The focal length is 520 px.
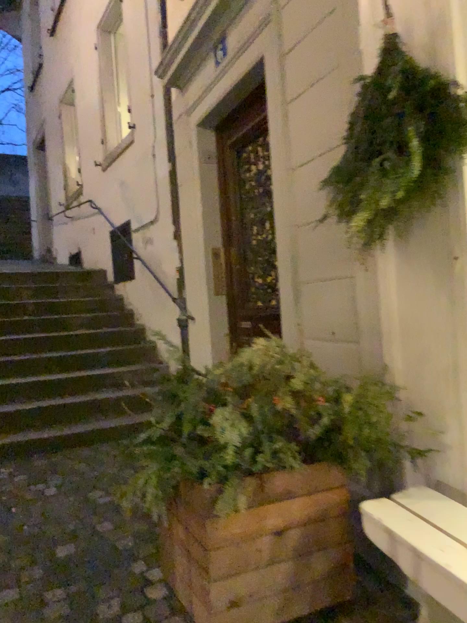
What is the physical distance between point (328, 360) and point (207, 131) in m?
2.08

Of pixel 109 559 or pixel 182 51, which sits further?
pixel 182 51

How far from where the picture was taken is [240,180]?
3301mm

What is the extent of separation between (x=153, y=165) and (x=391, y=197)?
3238 mm

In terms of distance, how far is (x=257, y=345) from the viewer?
1.65 metres

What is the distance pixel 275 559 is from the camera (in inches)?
65.0

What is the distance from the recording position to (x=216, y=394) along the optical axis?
5.39ft

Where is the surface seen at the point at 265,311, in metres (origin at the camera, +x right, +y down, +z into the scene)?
(0.21, 0.04, 3.28)

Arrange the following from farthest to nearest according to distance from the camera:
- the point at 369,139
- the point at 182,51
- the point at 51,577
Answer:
the point at 182,51, the point at 51,577, the point at 369,139

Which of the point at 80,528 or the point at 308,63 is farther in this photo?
the point at 80,528

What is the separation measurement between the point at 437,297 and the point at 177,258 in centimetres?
262

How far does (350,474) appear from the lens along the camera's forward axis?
73.4 inches

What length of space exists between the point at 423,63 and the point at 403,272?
26.7 inches

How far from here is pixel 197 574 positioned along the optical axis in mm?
1579

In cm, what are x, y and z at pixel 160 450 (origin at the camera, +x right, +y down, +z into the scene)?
(-23, 47, 167)

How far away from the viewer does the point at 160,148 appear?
161 inches

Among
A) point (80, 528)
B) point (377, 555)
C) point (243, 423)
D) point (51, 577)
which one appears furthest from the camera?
point (80, 528)

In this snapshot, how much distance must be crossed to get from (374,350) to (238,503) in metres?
0.77

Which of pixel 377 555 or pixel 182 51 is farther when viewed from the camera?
pixel 182 51

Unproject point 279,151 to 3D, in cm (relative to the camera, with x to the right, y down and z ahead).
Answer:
(23, -73, 248)

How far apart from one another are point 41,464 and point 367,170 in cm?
277

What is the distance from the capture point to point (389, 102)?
1646 mm

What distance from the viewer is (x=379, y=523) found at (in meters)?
1.51
